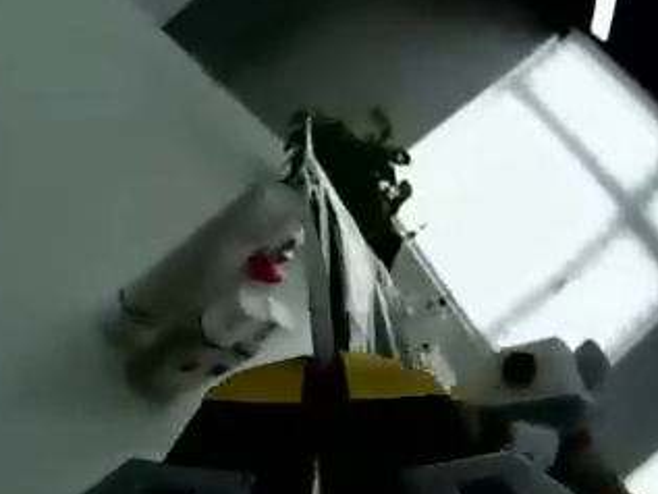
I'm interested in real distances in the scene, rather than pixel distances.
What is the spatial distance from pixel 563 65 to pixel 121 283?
2.890m

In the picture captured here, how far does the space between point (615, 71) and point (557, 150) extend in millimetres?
731

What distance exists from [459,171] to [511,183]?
326 mm

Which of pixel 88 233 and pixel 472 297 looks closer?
pixel 88 233

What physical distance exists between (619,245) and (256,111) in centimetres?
254.1

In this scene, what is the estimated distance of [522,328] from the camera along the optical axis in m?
2.238

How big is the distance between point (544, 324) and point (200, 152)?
82.69 inches

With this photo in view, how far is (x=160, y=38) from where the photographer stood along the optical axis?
1016 millimetres

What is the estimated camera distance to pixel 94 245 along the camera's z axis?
36.3 cm

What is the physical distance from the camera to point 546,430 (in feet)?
0.604

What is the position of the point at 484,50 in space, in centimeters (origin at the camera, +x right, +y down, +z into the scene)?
(104.6, -124.2, 255.3)

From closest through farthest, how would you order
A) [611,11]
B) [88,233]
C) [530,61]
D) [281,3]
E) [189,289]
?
[189,289] < [88,233] < [611,11] < [530,61] < [281,3]

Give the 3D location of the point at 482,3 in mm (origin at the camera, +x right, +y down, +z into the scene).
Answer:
(1109, -1647, 2595)

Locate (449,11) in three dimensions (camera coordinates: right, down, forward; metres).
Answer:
(0.865, -1.595, 2.655)

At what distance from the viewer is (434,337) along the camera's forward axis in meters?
1.580

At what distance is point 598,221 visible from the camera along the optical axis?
2.188m

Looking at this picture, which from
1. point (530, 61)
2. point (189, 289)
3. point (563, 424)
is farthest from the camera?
point (530, 61)

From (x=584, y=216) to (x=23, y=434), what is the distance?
8.575 feet

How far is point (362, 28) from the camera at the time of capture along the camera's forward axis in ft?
9.263

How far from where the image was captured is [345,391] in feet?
0.321

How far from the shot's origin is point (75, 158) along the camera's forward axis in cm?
40.3

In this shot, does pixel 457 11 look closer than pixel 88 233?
No

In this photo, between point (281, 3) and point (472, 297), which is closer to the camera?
point (472, 297)
